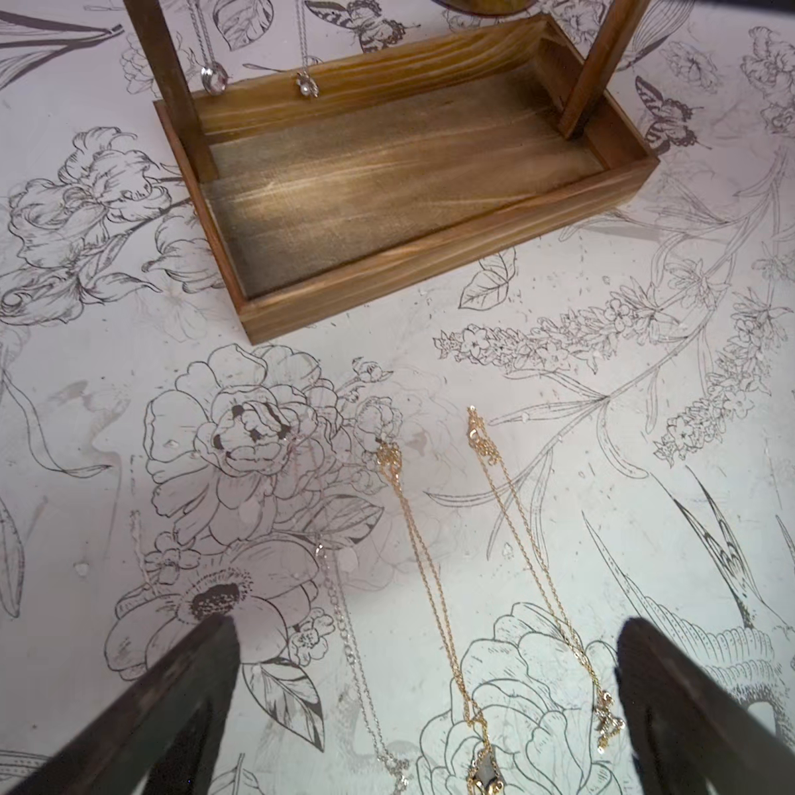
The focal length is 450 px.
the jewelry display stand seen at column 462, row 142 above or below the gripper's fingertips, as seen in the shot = above
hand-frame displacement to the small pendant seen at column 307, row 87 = 8 cm to the left, 12 cm up, 28 cm forward
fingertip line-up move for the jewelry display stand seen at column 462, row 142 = 2 cm to the right, 9 cm up
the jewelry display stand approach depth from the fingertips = 32 cm
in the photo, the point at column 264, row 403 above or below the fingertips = above
